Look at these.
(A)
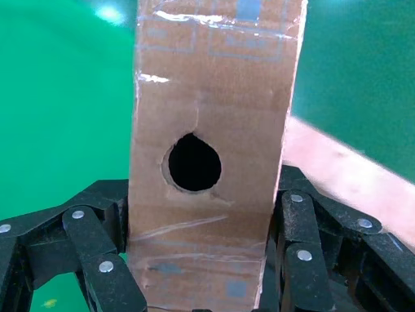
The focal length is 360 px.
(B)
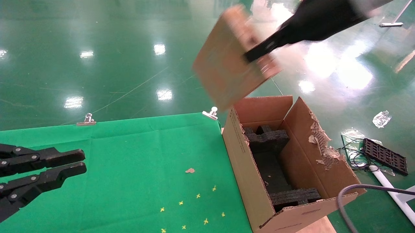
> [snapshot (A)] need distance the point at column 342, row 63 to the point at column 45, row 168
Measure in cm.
~51 cm
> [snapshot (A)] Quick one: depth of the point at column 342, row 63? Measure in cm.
~59 cm
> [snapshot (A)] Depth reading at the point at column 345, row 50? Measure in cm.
~60 cm
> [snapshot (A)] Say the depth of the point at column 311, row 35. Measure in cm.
~60 cm
